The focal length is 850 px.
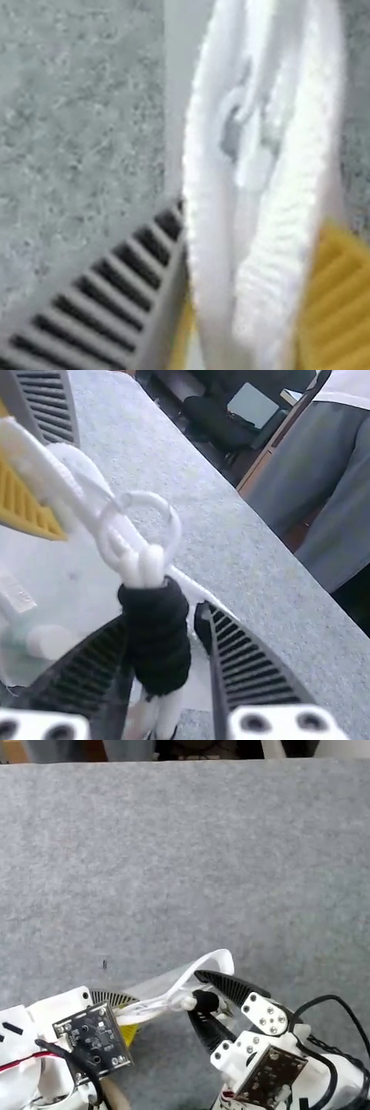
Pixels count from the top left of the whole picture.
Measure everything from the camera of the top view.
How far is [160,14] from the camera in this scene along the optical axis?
0.320 meters

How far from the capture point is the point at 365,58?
0.956ft

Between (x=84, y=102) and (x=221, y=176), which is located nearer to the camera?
(x=221, y=176)

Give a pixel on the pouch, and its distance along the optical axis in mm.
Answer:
(262, 72), 107 mm

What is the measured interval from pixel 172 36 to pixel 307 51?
0.702 feet

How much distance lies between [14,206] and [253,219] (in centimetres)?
23.0

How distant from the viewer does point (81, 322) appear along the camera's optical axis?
0.332 feet

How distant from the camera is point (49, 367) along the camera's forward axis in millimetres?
95

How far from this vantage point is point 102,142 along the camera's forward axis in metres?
0.320

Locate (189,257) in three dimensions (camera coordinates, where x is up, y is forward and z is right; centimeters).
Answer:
(-0.9, 10.9, 0.1)

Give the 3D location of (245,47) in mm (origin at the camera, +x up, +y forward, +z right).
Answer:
(18, 108, 8)

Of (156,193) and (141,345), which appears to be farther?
(156,193)

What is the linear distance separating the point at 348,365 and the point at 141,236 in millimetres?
33

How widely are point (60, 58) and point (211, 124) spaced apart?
9.14 inches

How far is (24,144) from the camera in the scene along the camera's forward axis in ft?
1.082

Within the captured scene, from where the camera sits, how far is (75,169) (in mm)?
321

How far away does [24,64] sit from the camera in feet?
1.101
